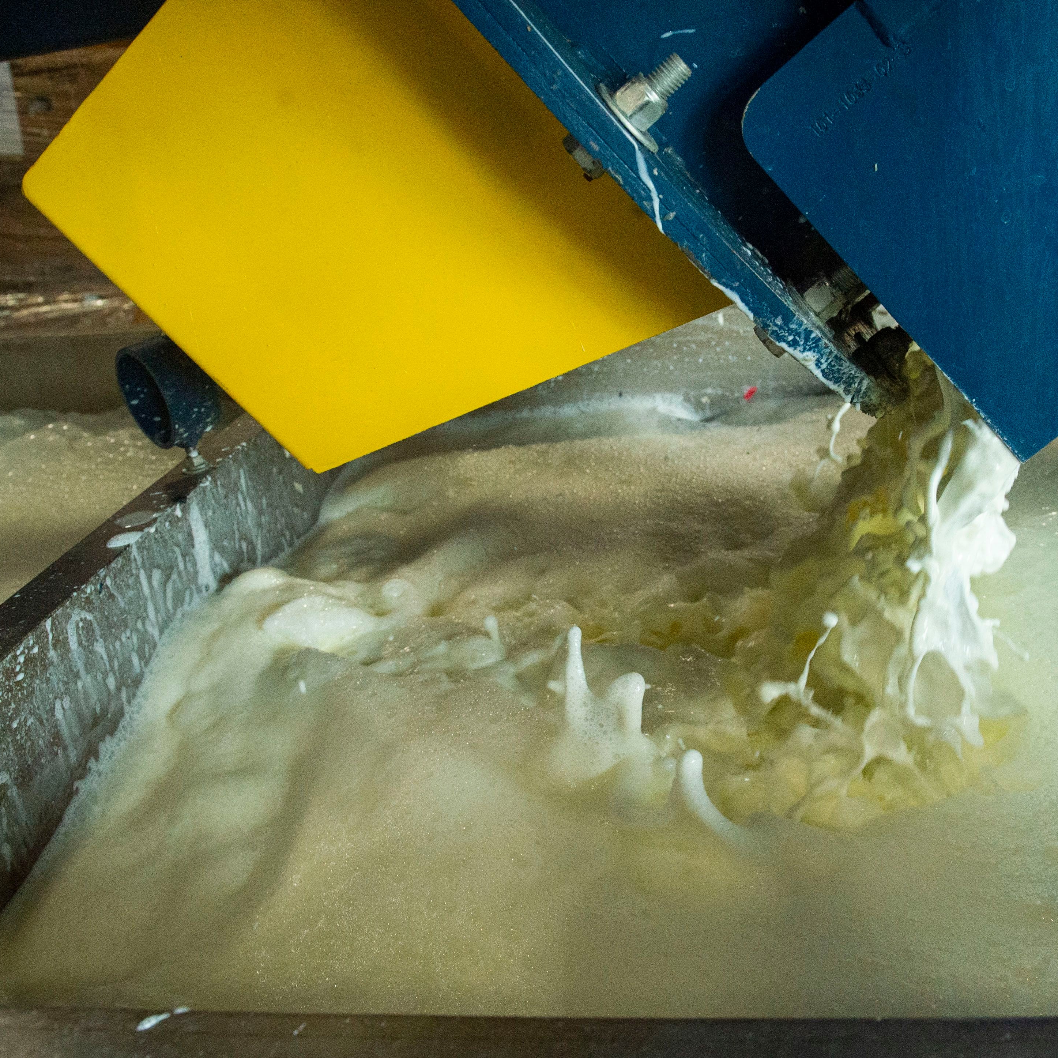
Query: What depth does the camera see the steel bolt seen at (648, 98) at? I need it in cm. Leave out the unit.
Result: 62.9
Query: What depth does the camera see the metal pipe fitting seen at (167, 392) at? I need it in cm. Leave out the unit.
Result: 84.1
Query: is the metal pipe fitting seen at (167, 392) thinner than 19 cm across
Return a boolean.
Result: True
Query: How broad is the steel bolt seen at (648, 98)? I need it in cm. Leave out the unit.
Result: 2.3
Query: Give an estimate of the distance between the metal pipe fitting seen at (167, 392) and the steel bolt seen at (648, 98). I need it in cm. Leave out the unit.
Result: 40.0
